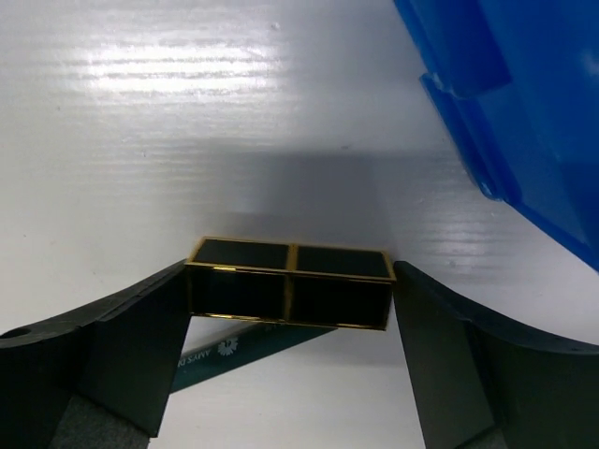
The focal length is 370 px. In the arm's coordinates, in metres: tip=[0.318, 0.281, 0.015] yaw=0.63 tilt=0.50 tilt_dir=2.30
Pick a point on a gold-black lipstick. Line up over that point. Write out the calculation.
Gold-black lipstick: at (290, 282)
Where the gripper would land: (293, 268)
Gap right in the image ≈ 0.001 m
Gap up in the image ≈ 0.004 m
Image right, in the arm's axes = (cos(yaw), sin(yaw)) = (cos(0.63), sin(0.63)) = (0.808, 0.589)
Image up, in the arm's axes = (-sin(yaw), cos(yaw)) = (-0.589, 0.808)
Move = gap right * image right + gap up * image up = 0.001 * (0.808, 0.589) + 0.004 * (-0.589, 0.808) = (-0.002, 0.004) m
Target = tip + move = (0.318, 0.281) + (-0.002, 0.004) = (0.316, 0.285) m
Length of the move = sqrt((-0.002)^2 + 0.004^2) = 0.004 m
Already lined up (within 0.02 m)? 0.004 < 0.02, so yes
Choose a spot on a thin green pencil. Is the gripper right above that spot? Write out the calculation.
Thin green pencil: at (253, 344)
Where the gripper would land: (293, 268)
Gap right in the image ≈ -0.018 m
Gap up in the image ≈ -0.033 m
Image right, in the arm's axes = (cos(yaw), sin(yaw)) = (cos(0.63), sin(0.63)) = (0.808, 0.589)
Image up, in the arm's axes = (-sin(yaw), cos(yaw)) = (-0.589, 0.808)
Move = gap right * image right + gap up * image up = -0.018 * (0.808, 0.589) + (-0.033) * (-0.589, 0.808) = (0.005, -0.037) m
Target = tip + move = (0.318, 0.281) + (0.005, -0.037) = (0.323, 0.244) m
Length of the move = sqrt(0.005^2 + (-0.037)^2) = 0.037 m
Lined up (within 0.02 m)? 0.037 >= 0.02, so no
